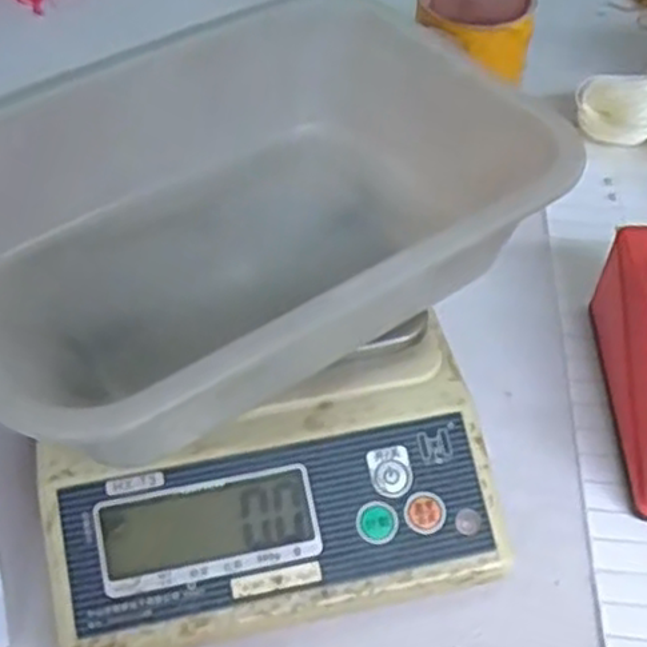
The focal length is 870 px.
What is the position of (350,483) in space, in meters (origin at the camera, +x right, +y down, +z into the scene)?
(0.012, 0.073, 0.390)

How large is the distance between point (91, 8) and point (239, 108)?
363mm

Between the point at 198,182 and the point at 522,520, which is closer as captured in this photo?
the point at 522,520

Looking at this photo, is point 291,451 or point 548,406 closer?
point 291,451

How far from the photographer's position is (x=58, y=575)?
1.202 ft

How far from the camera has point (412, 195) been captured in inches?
18.68

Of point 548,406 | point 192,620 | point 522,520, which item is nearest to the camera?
point 192,620

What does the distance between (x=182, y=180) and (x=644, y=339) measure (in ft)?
0.848

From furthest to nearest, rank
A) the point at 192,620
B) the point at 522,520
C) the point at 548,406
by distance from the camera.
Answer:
the point at 548,406 > the point at 522,520 > the point at 192,620

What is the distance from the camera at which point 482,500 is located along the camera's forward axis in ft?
1.288

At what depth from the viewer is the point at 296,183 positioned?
0.488 metres

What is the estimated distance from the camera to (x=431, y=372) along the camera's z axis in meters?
0.416

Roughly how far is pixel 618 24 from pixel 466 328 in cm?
37.4

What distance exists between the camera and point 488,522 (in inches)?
15.33

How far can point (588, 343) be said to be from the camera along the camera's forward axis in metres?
0.510

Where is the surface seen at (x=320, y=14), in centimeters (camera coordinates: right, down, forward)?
(-0.2, -16.6, 48.5)

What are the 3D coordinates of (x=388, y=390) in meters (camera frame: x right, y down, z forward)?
(0.031, 0.032, 0.409)

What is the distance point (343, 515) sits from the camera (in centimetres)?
38.5

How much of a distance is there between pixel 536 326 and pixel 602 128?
185 millimetres

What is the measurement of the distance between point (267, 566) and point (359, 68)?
274 millimetres

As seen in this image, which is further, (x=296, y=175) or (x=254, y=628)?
(x=296, y=175)

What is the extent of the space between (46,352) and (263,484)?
0.113m

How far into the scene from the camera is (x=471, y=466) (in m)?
0.397
